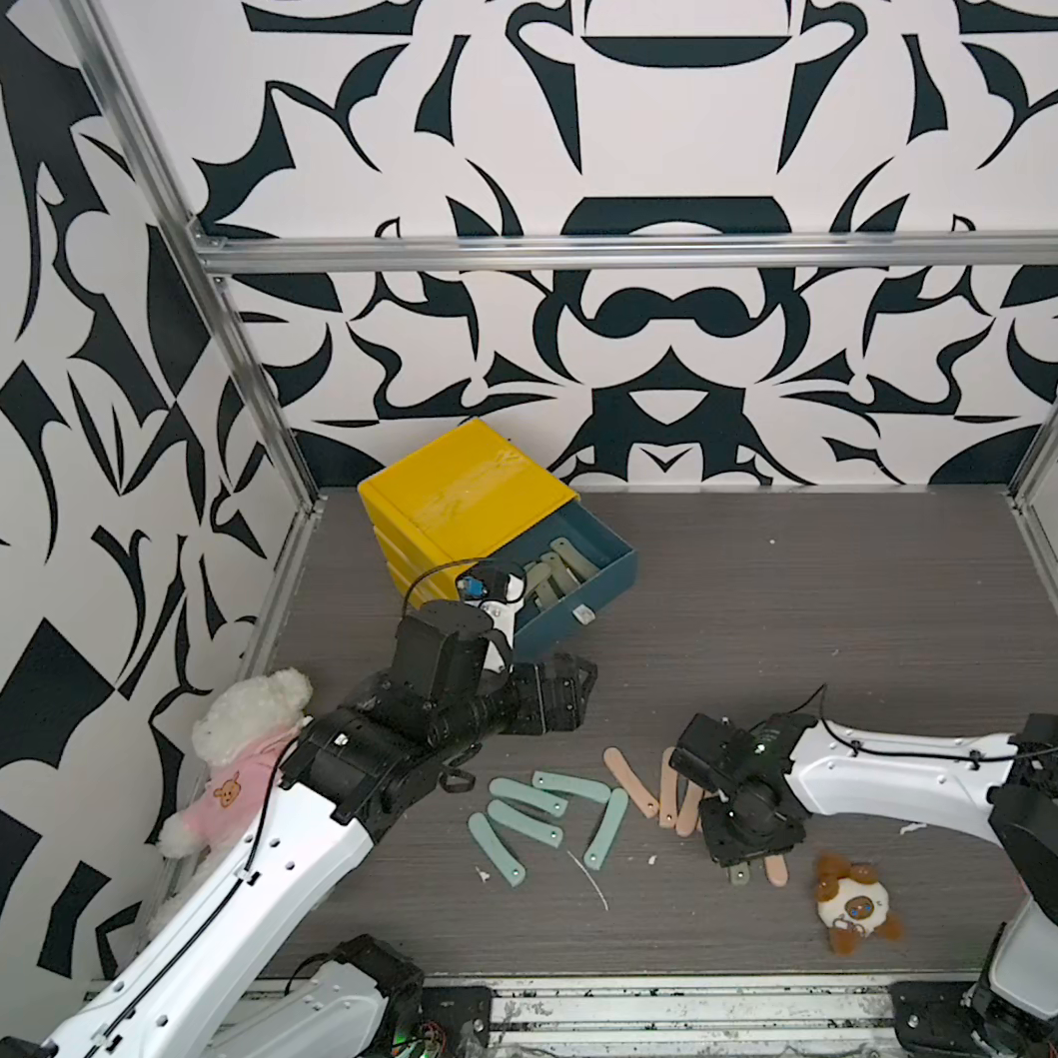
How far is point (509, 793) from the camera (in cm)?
90.6
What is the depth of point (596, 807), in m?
0.899
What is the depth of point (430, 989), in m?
0.769
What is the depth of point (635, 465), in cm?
122.4
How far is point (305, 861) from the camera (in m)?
0.458
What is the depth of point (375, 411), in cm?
114.5
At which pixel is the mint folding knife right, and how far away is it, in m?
(605, 830), 0.879 m
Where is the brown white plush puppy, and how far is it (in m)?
(852, 898), 0.804 m
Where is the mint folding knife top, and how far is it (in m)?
(596, 793), 0.908 m
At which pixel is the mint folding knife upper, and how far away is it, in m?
(503, 788), 0.907 m
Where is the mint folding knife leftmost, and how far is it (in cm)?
(514, 872), 84.7 cm
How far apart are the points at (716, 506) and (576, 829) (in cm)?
58.1
